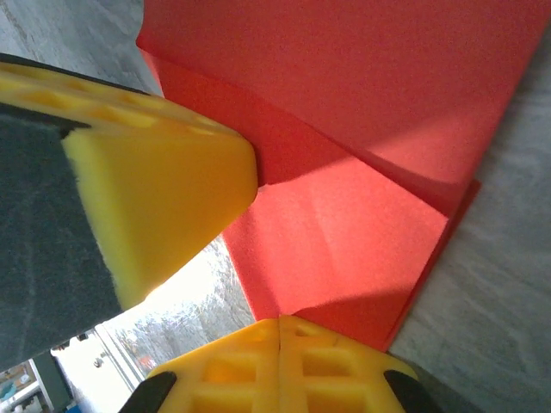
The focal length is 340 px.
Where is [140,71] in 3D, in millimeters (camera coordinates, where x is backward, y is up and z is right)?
(-109, 44, -44)

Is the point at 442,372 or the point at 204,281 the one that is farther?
the point at 204,281

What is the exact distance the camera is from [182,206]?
0.215 feet

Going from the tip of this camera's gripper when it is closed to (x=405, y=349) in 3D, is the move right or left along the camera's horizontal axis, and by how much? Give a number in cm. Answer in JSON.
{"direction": "right", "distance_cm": 2.5}

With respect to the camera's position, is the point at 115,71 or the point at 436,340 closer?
the point at 436,340

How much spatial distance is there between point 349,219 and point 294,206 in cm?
1.5

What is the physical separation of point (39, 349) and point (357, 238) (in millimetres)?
66

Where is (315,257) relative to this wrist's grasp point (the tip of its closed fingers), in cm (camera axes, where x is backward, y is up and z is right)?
(1.7, 2.4, 0.8)

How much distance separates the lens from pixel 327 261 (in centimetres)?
7.4

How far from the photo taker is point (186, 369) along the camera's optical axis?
6.5cm

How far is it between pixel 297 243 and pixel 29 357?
0.193ft

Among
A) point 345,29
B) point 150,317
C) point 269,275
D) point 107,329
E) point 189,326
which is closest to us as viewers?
point 345,29

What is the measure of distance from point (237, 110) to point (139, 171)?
0.105 ft

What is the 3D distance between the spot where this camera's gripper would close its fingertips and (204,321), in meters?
0.049

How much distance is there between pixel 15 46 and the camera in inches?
8.18

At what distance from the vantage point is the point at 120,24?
0.359 feet

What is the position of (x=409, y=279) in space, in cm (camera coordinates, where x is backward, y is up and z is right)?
(-6.1, -1.3, 2.4)

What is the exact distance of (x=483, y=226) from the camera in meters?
0.051

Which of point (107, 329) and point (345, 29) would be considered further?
point (107, 329)

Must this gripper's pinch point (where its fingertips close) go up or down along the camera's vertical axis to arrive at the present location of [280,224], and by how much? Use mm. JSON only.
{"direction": "up", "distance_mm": 31}

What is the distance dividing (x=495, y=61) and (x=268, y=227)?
2.24 inches

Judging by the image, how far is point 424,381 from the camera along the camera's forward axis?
67mm

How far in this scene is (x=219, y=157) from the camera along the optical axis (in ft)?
0.230

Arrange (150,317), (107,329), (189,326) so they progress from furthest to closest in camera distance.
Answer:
(107,329)
(150,317)
(189,326)

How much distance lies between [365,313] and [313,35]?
56 millimetres

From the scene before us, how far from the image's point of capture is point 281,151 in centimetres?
7.4

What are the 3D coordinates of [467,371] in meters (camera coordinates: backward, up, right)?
(-0.060, -0.030, 0.034)
